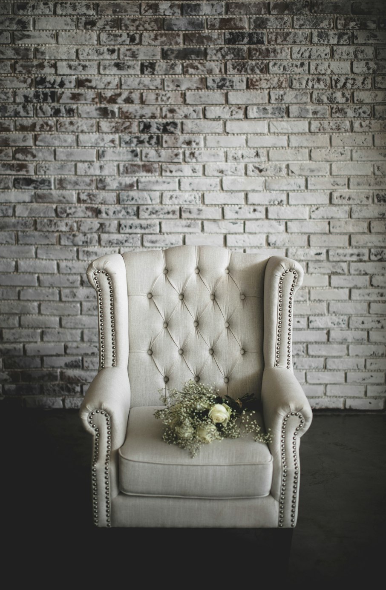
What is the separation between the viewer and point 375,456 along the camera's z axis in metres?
2.28

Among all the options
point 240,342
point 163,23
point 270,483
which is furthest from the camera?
point 163,23

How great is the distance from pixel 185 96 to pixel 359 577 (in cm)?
232

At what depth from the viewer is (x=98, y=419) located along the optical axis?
5.07 ft

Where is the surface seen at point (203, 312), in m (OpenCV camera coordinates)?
(0.04, 0.07, 1.96)

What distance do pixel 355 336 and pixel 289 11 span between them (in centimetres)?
182

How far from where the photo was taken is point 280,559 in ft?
5.19

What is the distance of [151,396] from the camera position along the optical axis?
1916mm

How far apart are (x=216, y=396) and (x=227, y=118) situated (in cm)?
160

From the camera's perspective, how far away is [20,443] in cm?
243

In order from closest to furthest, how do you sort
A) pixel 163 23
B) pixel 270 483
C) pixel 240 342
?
pixel 270 483 → pixel 240 342 → pixel 163 23

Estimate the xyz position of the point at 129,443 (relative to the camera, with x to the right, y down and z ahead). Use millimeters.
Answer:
(-207, 483, 1564)

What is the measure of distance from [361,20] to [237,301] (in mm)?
1782

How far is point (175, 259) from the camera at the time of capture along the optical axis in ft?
6.49

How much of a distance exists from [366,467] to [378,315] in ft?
2.96

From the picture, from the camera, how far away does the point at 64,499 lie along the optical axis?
1.93 metres

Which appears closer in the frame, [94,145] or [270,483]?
[270,483]

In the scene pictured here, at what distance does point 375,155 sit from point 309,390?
1371mm

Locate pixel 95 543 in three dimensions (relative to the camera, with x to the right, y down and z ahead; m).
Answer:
(-0.34, 0.86, 1.67)

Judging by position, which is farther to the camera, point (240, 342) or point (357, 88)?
point (357, 88)

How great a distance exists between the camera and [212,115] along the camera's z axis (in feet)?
8.59

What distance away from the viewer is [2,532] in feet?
5.71

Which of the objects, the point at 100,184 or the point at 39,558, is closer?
the point at 39,558
